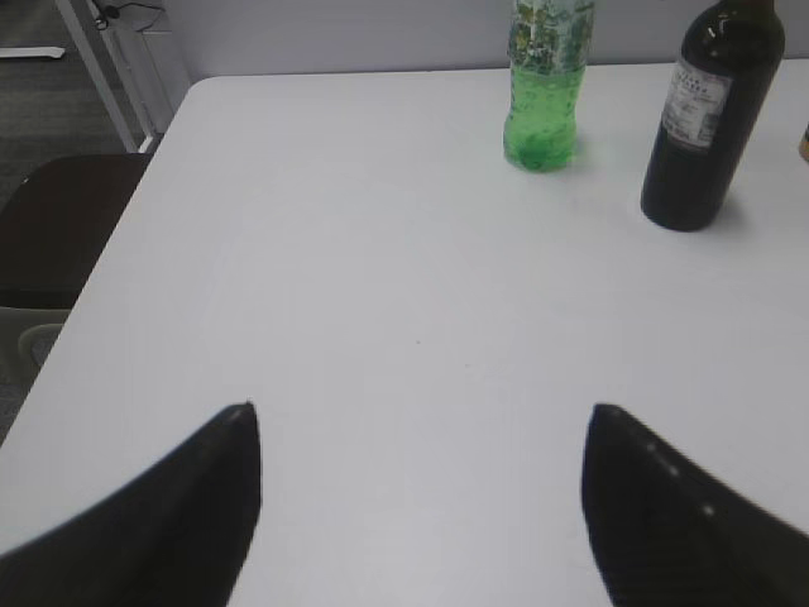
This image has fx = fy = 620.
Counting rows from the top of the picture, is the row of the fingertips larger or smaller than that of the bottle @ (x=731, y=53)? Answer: larger
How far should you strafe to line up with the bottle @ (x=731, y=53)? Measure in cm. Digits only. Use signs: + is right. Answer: +19.2
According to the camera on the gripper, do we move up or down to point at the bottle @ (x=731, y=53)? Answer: up
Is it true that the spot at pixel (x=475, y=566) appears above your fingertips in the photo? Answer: no
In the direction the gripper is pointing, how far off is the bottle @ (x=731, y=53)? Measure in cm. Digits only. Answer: 30.6
